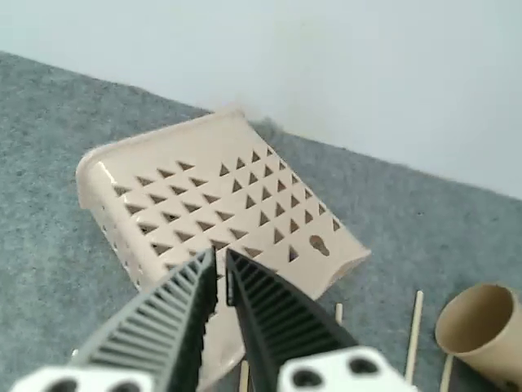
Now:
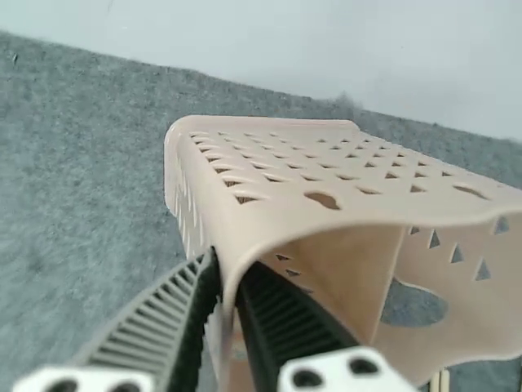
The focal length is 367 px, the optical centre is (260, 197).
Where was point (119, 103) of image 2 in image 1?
[67, 109]
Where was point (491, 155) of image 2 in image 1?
[386, 174]
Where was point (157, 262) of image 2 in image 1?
[89, 245]
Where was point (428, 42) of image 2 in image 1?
[332, 78]
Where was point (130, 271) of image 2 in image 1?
[63, 252]
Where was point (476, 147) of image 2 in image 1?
[375, 167]
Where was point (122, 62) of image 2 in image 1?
[74, 75]
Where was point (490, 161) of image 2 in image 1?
[386, 179]
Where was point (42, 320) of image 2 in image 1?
out of view
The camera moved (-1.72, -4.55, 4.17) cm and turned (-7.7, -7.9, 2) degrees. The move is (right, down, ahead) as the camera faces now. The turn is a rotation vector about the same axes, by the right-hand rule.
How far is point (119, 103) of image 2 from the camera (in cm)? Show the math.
Match in image 1: (67, 109)
Lens distortion: small
With the camera's turn undone = (67, 109) rotated by (7.7, 7.9, -2) degrees = (118, 68)
Disparity in y = 68 − 103 = -35 px
Pixels from centre = 68 − 197 = -129 px
Depth = (focal length × move down − pixels from centre × move ahead) ÷ disparity = (367 × (-4.55) − (-129) × 4.17) ÷ (-35) = (-1669.85 − (-537.93)) ÷ (-35) = -1131.92 ÷ (-35) = 32.3 cm
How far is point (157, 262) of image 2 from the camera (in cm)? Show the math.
Match in image 1: (89, 245)
Lens distortion: small
With the camera's turn undone = (89, 245) rotated by (7.7, 7.9, -2) degrees = (149, 199)
Disparity in y = 199 − 262 = -63 px
Pixels from centre = 199 − 197 = 2 px
Depth = (focal length × move down − pixels from centre × move ahead) ÷ disparity = (367 × (-4.55) − 2 × 4.17) ÷ (-63) = (-1669.85 − 8.34) ÷ (-63) = -1678.19 ÷ (-63) = 26.6 cm
